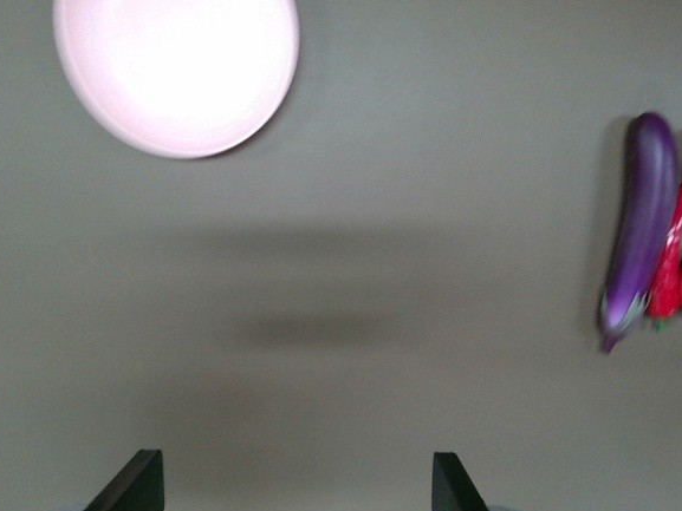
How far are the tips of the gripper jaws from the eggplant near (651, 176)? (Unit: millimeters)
449 mm
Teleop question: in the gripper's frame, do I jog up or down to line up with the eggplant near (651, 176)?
up
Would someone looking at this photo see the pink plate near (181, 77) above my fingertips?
yes
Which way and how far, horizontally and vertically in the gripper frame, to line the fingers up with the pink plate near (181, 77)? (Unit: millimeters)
left: 123 mm, up: 230 mm
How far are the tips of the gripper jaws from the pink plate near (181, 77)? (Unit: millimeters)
374 mm
